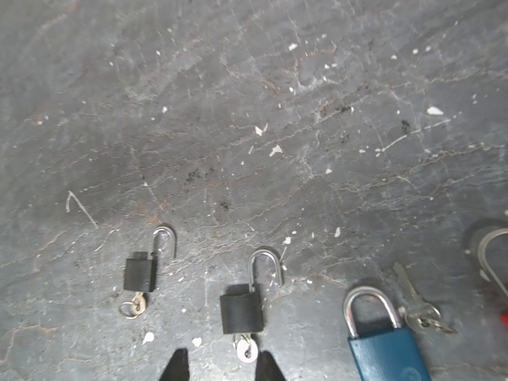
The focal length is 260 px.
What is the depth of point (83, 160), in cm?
31.7
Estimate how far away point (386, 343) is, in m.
0.160
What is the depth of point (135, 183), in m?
0.278
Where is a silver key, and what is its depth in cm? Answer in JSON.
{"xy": [421, 314], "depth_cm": 16.5}
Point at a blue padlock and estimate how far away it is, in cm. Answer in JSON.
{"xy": [393, 371], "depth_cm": 15.6}
